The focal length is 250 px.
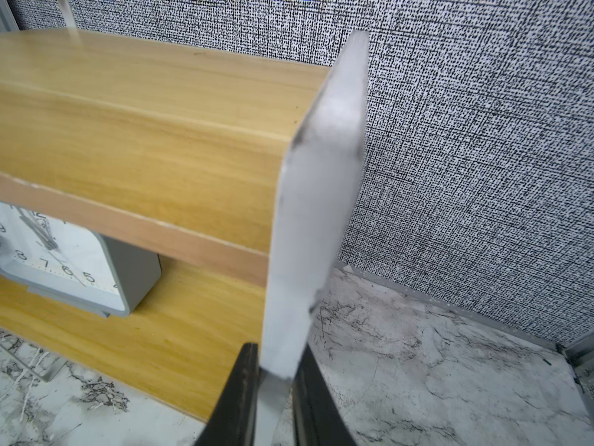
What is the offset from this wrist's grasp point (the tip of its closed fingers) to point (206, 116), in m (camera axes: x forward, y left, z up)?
(0.017, 0.035, 0.095)

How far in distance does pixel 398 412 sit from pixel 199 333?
0.285m

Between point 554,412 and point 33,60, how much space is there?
65.5 cm

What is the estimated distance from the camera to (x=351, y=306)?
0.443 m

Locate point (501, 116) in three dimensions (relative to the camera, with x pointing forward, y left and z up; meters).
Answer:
(0.329, -0.251, 0.123)

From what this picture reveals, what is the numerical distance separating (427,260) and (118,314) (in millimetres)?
470

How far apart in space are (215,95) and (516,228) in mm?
456

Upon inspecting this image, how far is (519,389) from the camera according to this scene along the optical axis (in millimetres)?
387

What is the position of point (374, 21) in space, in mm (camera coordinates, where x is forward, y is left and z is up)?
(314, -95, 234)

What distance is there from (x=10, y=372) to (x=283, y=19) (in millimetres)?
572

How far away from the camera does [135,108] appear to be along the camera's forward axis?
0.112 m

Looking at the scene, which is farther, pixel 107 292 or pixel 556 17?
pixel 556 17

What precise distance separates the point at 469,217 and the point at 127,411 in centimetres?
53.5

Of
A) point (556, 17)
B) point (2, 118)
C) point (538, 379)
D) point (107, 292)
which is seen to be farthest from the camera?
point (538, 379)

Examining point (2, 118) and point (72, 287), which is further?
point (72, 287)

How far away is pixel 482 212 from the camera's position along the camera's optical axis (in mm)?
399

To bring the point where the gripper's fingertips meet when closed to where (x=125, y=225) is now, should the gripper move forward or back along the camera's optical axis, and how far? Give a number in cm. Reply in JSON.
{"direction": "back", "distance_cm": 2.2}

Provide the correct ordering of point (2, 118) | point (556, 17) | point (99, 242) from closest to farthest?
point (2, 118) → point (99, 242) → point (556, 17)

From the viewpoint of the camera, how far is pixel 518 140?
337mm

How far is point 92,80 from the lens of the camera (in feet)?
0.428

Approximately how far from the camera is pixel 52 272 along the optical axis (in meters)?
0.205

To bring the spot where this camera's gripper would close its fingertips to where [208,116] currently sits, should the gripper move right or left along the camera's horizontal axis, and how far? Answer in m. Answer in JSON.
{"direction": "left", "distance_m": 0.034}

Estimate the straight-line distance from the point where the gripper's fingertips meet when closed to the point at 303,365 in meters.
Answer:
0.021

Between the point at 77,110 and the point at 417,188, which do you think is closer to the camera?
the point at 77,110

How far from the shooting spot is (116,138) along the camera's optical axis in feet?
0.312

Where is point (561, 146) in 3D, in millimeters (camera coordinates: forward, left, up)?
(327, -315, 86)

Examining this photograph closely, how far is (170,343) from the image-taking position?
205 millimetres
